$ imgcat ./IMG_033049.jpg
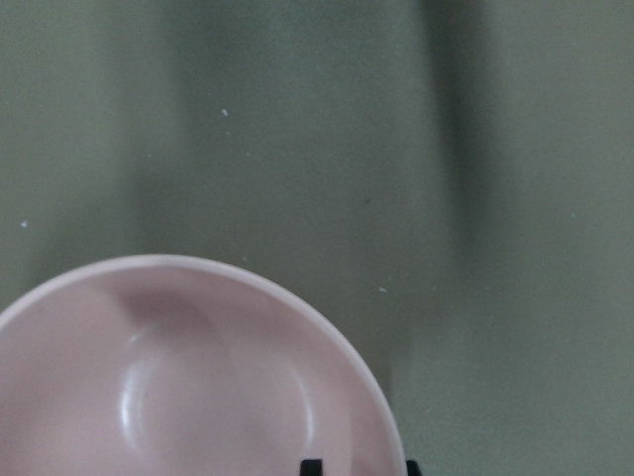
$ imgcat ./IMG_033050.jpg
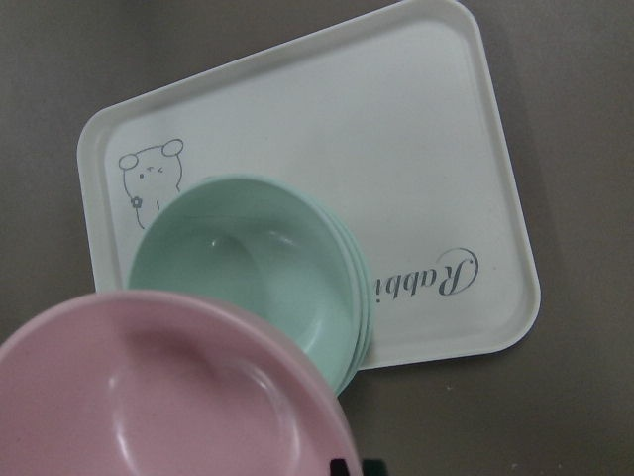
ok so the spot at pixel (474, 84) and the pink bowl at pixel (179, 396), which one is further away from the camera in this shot The spot at pixel (474, 84).
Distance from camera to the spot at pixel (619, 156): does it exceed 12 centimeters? Yep.
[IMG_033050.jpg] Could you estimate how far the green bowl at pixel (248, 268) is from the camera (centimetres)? Approx. 29.6 centimeters.
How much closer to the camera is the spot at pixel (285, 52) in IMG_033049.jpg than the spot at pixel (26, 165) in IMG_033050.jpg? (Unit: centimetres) 21.8 centimeters.
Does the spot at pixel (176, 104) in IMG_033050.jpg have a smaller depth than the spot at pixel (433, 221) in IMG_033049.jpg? Nope.
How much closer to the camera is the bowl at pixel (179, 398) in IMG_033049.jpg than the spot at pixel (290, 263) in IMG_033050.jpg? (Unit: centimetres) 11.3 centimeters.
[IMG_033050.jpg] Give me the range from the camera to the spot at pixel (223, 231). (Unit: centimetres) Approx. 28.4 centimeters.
